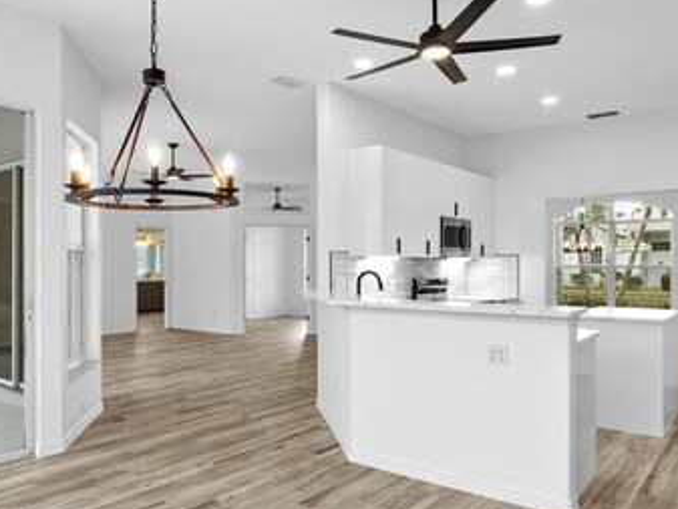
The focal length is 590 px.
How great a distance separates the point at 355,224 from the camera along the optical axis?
18.7 ft

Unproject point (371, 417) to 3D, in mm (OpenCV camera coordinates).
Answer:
(194, 1067, 3813)

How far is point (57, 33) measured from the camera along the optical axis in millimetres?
3974

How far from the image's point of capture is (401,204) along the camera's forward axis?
5.82m

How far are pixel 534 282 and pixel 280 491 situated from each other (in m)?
5.16

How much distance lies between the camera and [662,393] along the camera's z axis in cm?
469

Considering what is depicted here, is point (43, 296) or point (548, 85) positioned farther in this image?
point (548, 85)

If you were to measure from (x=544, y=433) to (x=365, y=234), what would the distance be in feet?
9.21

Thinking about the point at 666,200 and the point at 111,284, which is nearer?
the point at 666,200

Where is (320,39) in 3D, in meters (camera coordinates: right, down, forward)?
(-0.16, -1.62, 4.51)

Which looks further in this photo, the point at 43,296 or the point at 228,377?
the point at 228,377

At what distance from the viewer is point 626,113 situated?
7.01 m

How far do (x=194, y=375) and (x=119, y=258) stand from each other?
14.9 ft

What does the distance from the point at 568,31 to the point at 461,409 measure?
293cm

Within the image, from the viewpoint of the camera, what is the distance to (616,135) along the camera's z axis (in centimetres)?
715

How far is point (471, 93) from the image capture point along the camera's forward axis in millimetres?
6134

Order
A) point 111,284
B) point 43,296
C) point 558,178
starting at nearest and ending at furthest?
1. point 43,296
2. point 558,178
3. point 111,284

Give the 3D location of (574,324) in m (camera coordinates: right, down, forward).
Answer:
(1.18, 0.37, 3.12)

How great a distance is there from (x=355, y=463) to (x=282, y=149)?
19.1ft

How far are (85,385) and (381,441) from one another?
95.5 inches

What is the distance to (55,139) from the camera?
3.92 meters

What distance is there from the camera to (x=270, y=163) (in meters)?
9.77

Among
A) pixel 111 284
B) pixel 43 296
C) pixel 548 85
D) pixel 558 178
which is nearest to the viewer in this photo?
pixel 43 296
